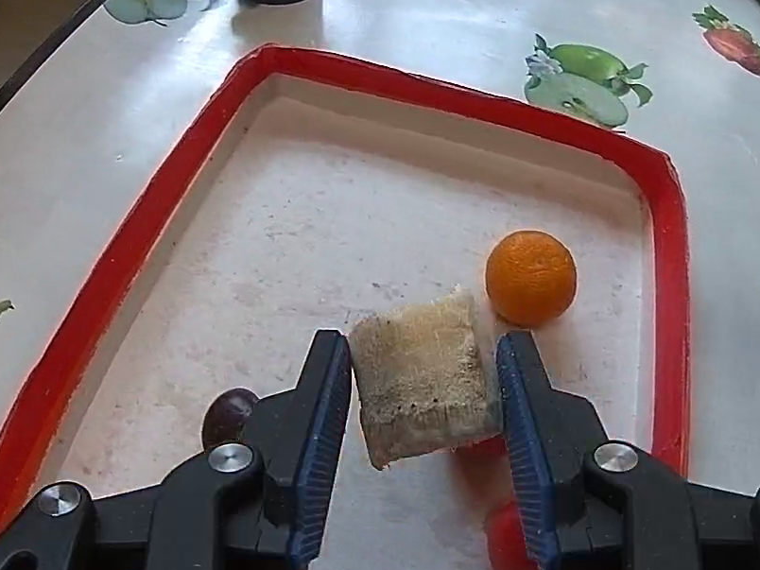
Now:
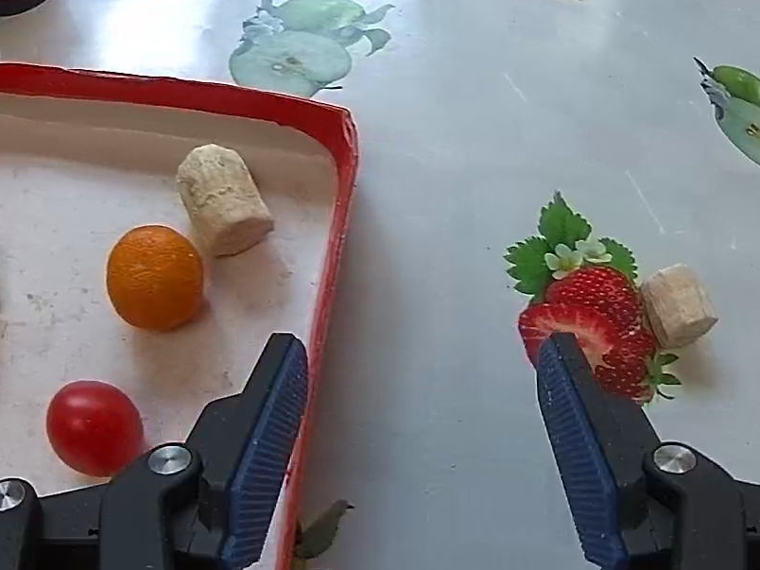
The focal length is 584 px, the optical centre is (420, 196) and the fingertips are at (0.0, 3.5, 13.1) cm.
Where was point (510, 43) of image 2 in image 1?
[737, 112]
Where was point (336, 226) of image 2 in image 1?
[667, 252]
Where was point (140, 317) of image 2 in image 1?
[525, 312]
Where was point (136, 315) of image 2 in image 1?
[522, 310]
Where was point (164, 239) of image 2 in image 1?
[554, 243]
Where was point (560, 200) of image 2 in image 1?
out of view
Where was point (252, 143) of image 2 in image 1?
[565, 169]
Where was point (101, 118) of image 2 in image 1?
[411, 122]
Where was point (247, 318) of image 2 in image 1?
[592, 322]
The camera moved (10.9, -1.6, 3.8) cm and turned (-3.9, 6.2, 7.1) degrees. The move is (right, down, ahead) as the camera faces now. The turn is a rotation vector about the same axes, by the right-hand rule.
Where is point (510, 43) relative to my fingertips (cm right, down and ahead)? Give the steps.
Match in image 1: (737, 112)
Lens distortion: too large to triangulate
Depth by eye ~ 31.3 cm
Right of the camera ~ 5.0 cm
Down from the camera ~ -8.5 cm
Offset = (right, down, depth) - fingertips = (5.0, -8.5, 31.3) - (0.0, 3.5, 13.1) = (5.0, -12.0, 18.2) cm
Between the fingers? no
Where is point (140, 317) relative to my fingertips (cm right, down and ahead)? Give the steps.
Match in image 1: (525, 312)
Lens distortion: too large to triangulate
Depth by eye ~ 17.1 cm
Right of the camera ~ -9.1 cm
Down from the camera ~ 3.9 cm
Offset = (right, down, depth) - fingertips = (-9.1, 3.9, 17.1) - (0.0, 3.5, 13.1) = (-9.1, 0.4, 4.0) cm
Between the fingers? no
